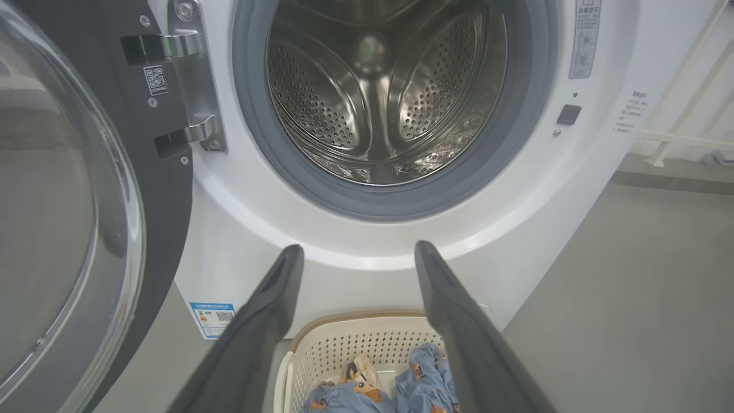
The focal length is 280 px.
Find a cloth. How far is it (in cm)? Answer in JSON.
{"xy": [426, 393], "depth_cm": 40.2}
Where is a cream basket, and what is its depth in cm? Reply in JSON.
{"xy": [383, 334], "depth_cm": 47.3}
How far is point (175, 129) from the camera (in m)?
0.229
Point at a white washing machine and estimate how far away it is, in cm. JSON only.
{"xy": [350, 128], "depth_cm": 61.1}
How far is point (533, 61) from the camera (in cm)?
27.8
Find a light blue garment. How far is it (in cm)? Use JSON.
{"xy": [350, 397], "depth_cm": 38.8}
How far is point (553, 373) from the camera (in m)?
0.522
